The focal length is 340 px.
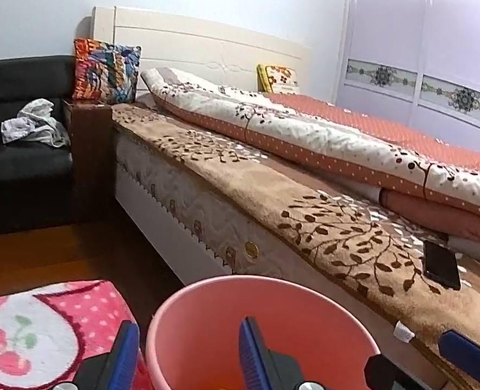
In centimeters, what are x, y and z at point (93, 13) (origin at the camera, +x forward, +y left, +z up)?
(164.8, 80.9, 111.9)

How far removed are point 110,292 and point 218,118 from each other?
3.164 feet

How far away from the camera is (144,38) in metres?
1.853

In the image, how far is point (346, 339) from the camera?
327 mm

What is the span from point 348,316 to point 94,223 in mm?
1358

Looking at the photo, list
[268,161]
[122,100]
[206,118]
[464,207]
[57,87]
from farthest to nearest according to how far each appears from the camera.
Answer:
[122,100], [57,87], [206,118], [268,161], [464,207]

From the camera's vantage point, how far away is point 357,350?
1.013 feet

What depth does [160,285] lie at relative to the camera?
1.132 meters

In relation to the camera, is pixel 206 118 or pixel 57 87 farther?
pixel 57 87

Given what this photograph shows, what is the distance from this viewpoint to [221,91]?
184.2 cm

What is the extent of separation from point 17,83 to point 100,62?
0.474m

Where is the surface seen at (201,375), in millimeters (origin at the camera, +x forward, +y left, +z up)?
(369, 43, -222)

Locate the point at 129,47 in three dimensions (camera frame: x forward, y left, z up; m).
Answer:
(1.742, 0.601, 0.876)

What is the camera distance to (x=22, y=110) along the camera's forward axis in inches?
52.80

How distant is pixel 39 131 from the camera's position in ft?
4.268

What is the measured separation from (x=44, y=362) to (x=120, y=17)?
6.583 ft

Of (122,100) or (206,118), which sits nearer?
(206,118)

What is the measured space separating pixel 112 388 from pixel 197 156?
87.7 cm

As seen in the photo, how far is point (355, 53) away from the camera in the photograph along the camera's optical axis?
297.4 cm

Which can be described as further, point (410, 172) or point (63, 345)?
point (410, 172)

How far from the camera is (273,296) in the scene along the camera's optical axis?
37.3cm

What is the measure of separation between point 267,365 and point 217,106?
1.238 metres

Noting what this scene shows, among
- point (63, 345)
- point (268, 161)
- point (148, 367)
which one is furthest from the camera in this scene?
point (268, 161)
